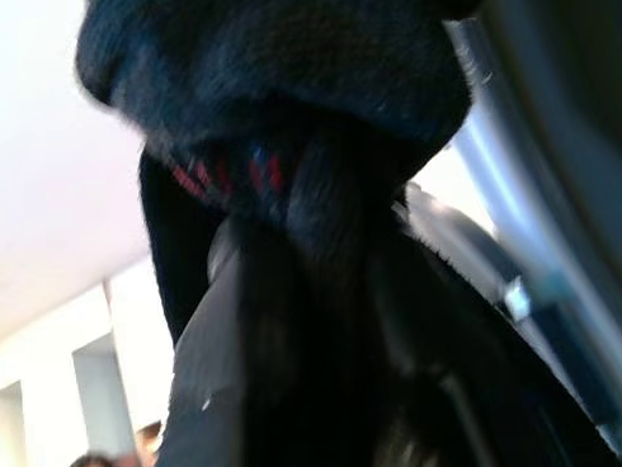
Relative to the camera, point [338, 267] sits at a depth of 2.6 inches.
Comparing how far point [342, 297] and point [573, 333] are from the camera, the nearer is point [342, 297].
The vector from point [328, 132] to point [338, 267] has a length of 0.7 inches.
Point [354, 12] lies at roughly 2.4 inches from the camera.
